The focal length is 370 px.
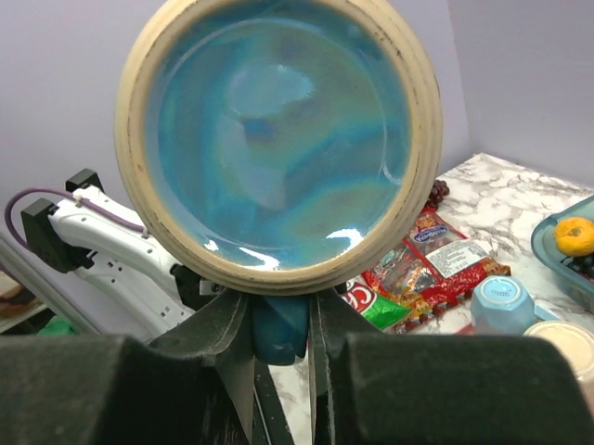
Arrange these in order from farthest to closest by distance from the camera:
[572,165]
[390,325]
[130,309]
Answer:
[572,165] → [390,325] → [130,309]

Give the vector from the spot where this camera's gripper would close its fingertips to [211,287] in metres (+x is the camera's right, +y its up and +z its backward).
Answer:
(-0.077, -0.040, -0.194)

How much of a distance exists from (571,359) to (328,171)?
0.06 meters

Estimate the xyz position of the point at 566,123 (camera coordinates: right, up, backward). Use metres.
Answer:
(0.510, 0.193, -0.687)

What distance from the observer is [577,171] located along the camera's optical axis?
71.9 cm

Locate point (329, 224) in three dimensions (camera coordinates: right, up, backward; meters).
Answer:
(0.007, 0.000, -0.090)

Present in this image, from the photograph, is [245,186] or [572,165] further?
[572,165]

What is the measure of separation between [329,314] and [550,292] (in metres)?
0.61

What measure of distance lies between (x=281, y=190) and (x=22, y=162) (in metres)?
0.76

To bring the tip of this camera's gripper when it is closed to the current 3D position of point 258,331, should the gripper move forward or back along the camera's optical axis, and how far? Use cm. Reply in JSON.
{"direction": "back", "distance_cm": 4.0}

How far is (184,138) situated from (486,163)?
0.96 meters

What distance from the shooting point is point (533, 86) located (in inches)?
28.07

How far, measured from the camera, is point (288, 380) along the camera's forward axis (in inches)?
24.42

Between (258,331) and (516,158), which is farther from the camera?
(516,158)

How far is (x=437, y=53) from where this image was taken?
0.83 metres

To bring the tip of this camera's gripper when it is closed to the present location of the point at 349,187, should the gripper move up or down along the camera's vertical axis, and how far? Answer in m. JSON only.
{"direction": "up", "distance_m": 0.028}

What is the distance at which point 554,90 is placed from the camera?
677 millimetres

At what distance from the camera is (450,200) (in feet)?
2.75

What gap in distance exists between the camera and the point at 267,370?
2.143ft

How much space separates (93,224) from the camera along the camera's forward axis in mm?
405

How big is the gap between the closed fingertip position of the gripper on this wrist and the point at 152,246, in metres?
0.28

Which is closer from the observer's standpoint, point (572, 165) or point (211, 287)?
point (211, 287)

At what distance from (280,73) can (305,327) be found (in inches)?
2.73

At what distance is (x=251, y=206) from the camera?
90mm

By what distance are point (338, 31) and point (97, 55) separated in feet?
2.31

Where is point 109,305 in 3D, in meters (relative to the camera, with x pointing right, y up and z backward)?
(-0.427, -0.183, -0.814)

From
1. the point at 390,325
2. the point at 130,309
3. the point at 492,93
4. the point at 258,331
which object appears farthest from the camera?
the point at 492,93
